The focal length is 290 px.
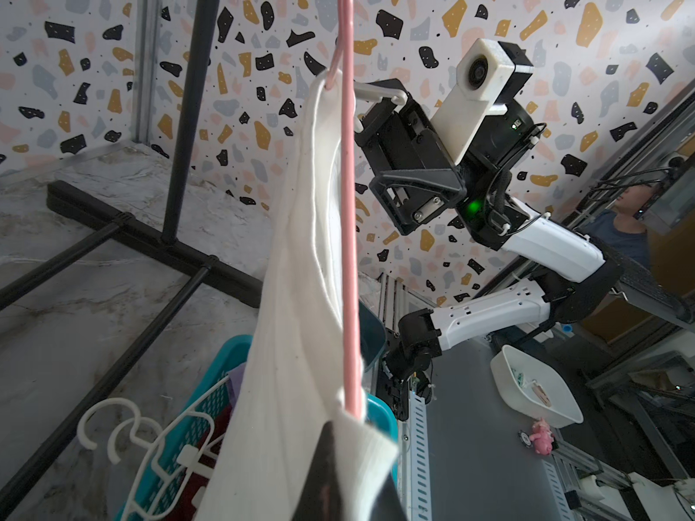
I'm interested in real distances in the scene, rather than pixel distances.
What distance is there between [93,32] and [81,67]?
0.063m

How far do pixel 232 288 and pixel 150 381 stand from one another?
189mm

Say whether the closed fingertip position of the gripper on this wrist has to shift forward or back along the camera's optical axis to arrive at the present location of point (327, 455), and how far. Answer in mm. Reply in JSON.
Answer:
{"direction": "back", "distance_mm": 22}

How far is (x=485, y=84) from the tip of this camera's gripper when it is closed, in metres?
0.254

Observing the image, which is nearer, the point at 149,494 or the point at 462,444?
the point at 149,494

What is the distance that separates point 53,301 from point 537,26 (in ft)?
2.993

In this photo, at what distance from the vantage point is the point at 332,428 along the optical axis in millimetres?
95

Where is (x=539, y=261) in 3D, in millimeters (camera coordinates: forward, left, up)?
(470, -313, -3)

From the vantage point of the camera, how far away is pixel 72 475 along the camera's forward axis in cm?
30.4

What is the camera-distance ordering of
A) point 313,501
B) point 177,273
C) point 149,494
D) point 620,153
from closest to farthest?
point 313,501, point 149,494, point 177,273, point 620,153

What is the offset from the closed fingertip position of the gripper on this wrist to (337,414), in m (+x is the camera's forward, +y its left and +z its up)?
(0.008, 0.005, 0.003)

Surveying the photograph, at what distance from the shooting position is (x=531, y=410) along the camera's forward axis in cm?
72.7

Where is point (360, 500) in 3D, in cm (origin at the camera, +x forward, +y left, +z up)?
(6.0, -0.3, -4.7)

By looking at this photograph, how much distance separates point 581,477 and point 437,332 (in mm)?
592

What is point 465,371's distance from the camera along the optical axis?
2.484ft

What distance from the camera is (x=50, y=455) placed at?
0.979ft

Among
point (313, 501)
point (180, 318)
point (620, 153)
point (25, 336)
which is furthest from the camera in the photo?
point (620, 153)

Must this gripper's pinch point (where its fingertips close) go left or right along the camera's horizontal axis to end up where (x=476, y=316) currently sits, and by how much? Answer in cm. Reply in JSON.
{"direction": "right", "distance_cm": 23.5}

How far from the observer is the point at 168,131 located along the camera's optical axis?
742 mm

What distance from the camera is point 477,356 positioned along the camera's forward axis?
2.736 feet

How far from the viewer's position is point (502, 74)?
0.224m

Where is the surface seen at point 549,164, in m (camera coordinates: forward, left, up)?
(0.670, -0.464, 0.204)

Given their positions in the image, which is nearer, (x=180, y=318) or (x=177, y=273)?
(x=180, y=318)

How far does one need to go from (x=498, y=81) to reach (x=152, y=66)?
30.01 inches

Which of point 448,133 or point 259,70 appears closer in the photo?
point 448,133

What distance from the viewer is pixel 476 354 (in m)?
0.840

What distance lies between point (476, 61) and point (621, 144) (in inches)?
24.65
